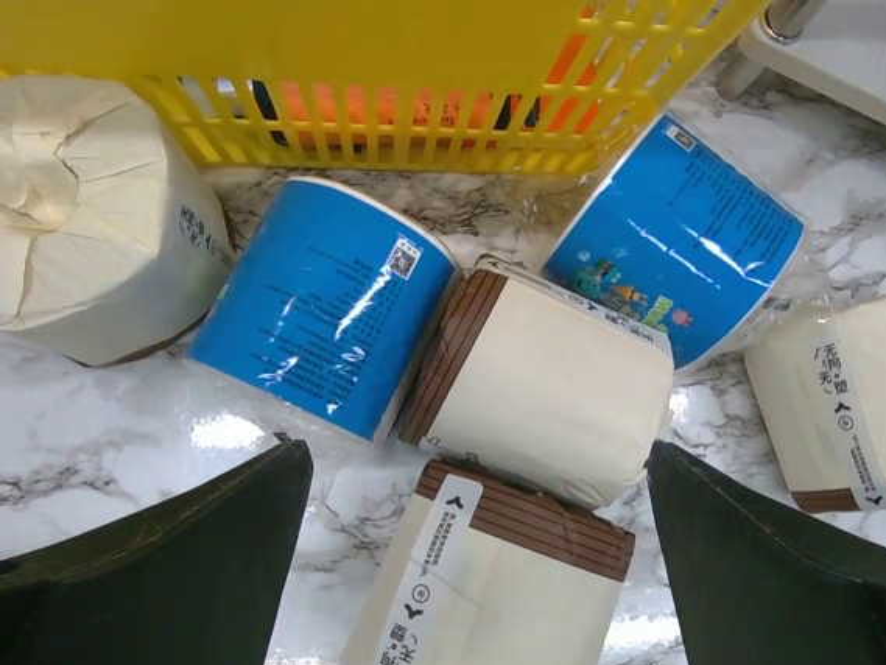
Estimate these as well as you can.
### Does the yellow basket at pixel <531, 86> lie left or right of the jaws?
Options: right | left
right

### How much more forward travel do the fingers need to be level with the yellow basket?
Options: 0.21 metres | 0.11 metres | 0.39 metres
0.21 metres

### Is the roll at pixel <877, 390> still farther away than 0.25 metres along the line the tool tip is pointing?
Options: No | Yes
No

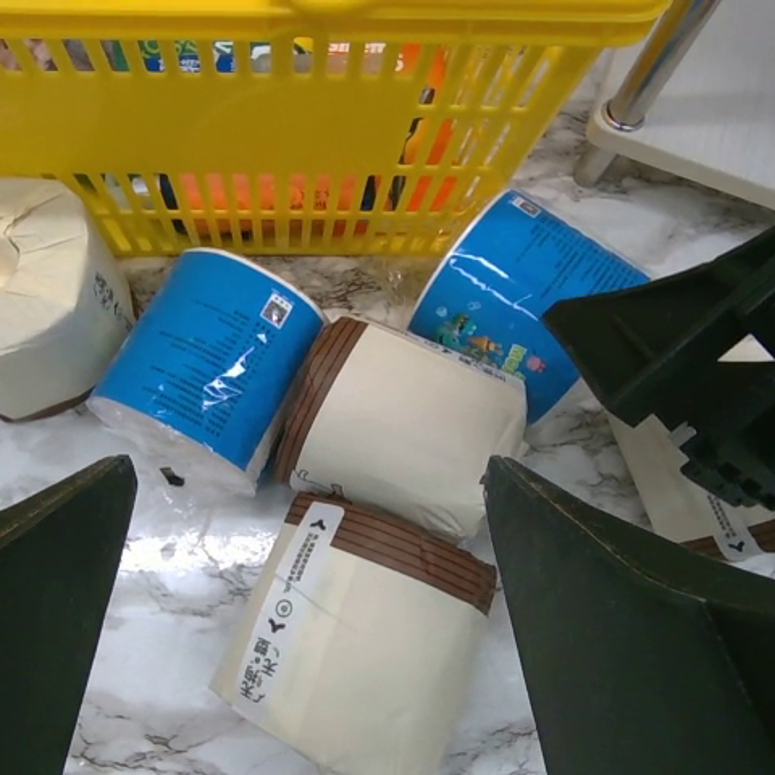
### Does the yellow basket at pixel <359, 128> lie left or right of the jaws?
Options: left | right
right

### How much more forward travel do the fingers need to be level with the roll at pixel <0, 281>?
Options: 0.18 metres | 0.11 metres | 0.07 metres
0.18 metres

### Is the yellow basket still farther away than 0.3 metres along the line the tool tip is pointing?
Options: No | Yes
No

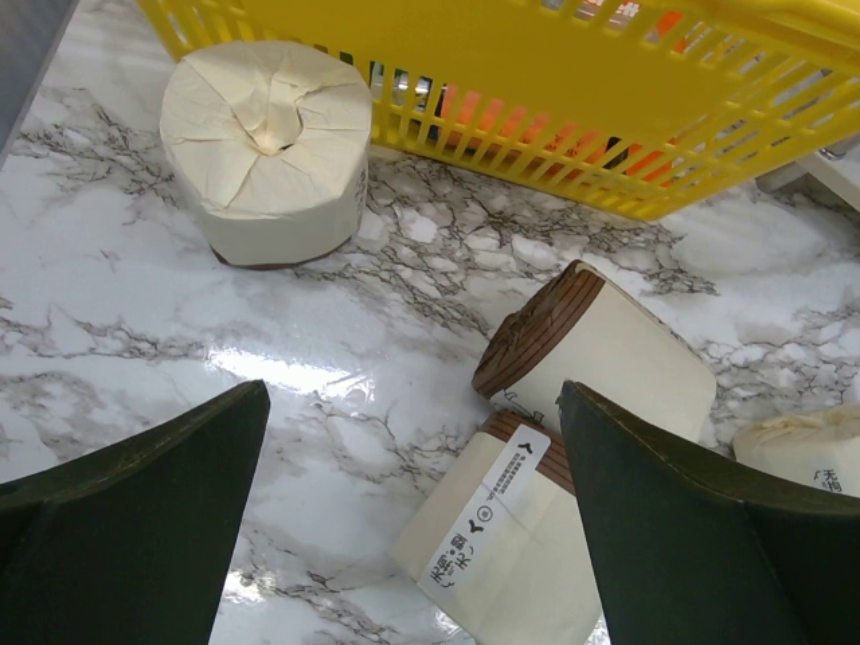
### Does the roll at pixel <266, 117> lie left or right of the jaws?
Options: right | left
left

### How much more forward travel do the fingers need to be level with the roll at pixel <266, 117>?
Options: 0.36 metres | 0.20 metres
0.20 metres

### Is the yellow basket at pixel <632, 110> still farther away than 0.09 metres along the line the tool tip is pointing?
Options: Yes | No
Yes

